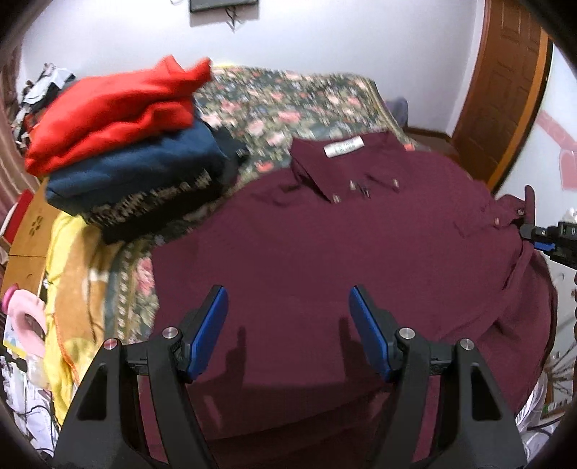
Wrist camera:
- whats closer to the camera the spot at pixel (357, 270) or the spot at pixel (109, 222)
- the spot at pixel (357, 270)
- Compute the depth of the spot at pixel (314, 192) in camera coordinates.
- 27.8 centimeters
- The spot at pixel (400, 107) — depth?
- 120.9 centimeters
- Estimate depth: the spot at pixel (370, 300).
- 9.6 centimeters
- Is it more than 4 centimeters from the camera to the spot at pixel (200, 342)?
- yes
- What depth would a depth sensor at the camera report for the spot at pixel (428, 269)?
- 17.6 centimeters
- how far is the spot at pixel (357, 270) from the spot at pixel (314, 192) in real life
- 12.6 centimeters
